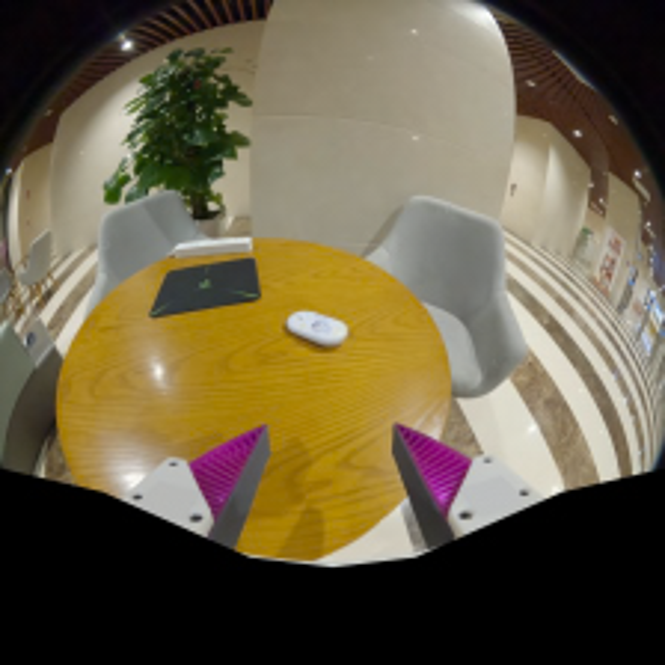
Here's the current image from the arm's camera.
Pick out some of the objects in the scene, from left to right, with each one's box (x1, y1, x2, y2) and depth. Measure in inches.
- gray chair: [86, 190, 208, 315], 36.1 in
- black mat: [151, 258, 261, 318], 20.2 in
- white rectangular box: [172, 238, 252, 258], 25.4 in
- white oval device: [288, 312, 347, 347], 16.2 in
- gray chair: [365, 196, 528, 398], 41.0 in

